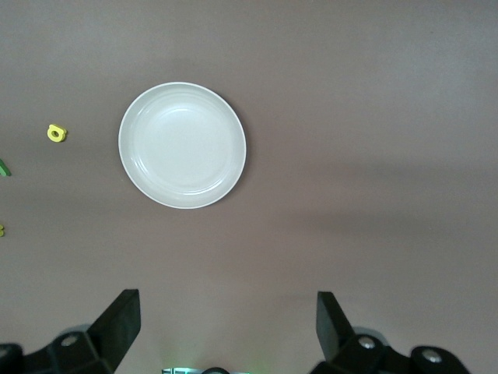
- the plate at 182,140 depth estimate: 0.483 metres
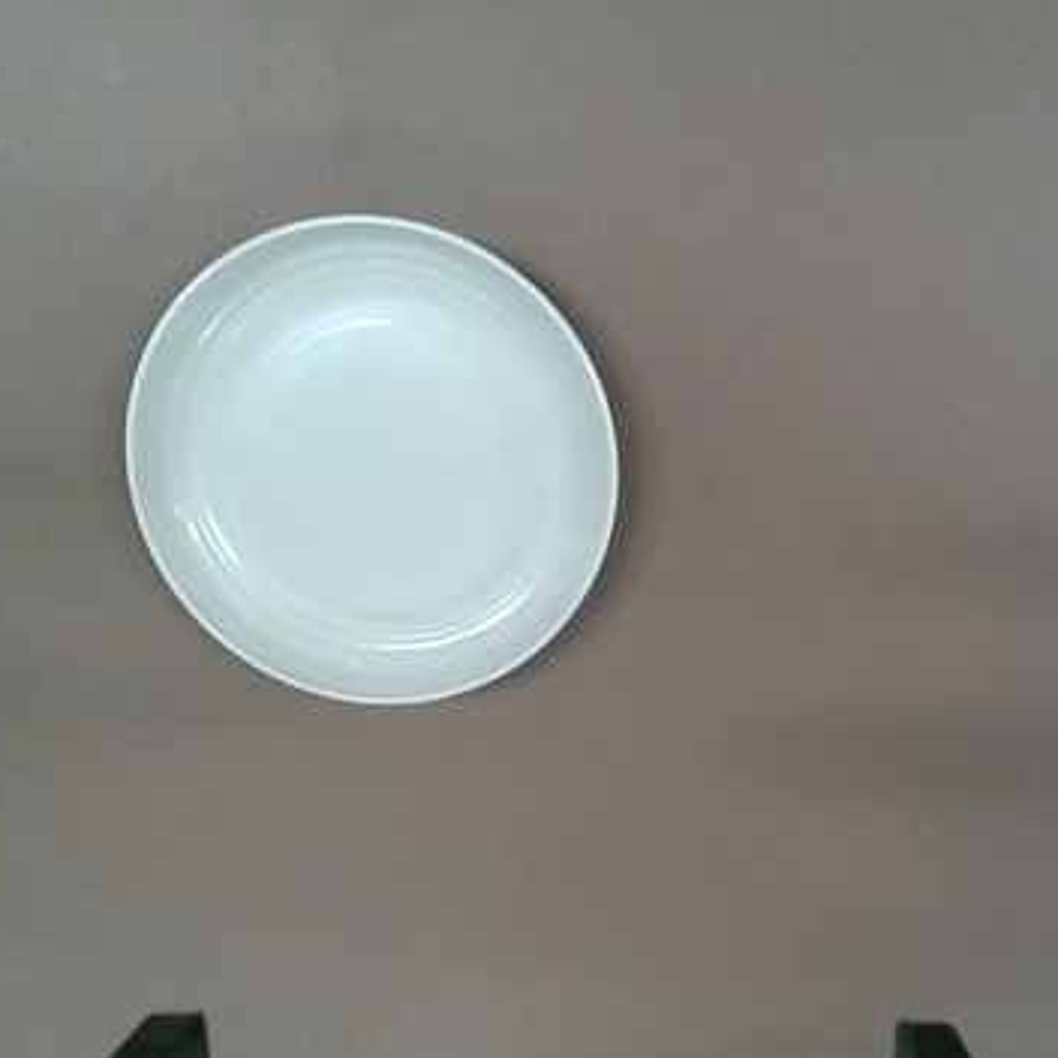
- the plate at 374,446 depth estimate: 0.484 metres
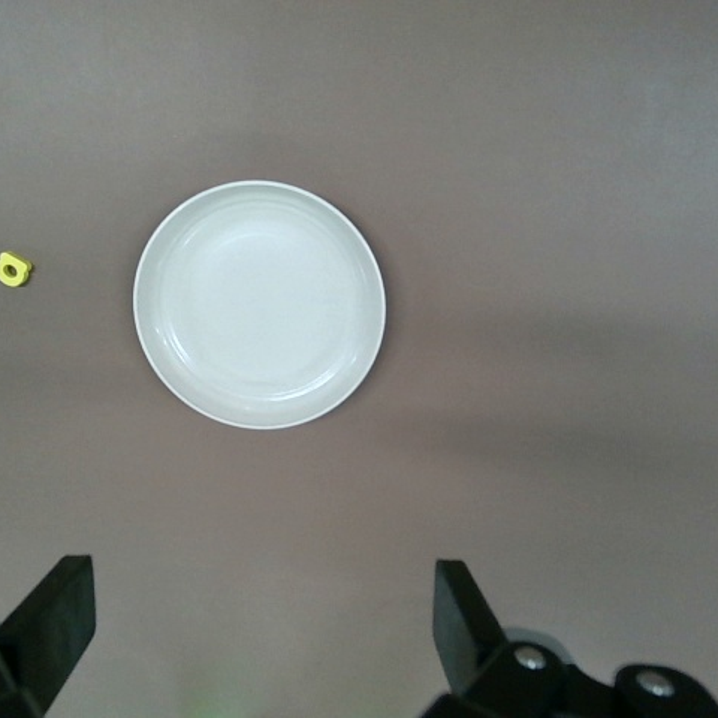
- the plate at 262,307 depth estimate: 0.472 metres
